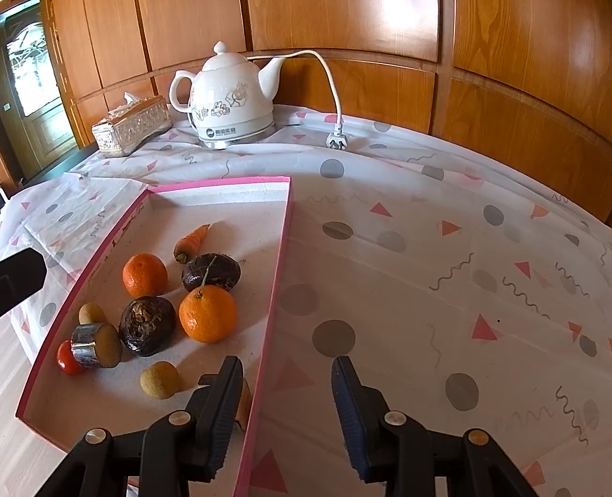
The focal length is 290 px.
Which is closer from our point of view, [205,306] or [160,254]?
[205,306]

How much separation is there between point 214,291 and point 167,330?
4.7 cm

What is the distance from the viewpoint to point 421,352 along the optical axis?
0.188 m

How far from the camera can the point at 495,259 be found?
10.52 inches

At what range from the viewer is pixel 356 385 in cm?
9.0

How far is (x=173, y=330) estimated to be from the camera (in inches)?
7.40

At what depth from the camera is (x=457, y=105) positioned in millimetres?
389

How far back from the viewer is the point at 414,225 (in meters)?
0.299

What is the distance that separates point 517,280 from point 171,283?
0.347 metres

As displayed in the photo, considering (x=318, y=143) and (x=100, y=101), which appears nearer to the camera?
(x=318, y=143)

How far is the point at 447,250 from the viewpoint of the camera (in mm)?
275

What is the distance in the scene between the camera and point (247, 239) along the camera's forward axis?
0.275 m

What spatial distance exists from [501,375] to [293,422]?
164 mm

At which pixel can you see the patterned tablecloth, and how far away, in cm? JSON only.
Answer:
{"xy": [457, 251], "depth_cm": 27.4}

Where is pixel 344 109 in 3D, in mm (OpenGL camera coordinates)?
(76, 268, -502)

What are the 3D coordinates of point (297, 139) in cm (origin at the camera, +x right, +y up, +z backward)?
(-1.3, 19.1, -47.7)

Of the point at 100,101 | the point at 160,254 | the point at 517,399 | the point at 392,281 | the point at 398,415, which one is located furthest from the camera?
the point at 100,101

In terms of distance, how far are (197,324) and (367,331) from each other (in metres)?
0.120
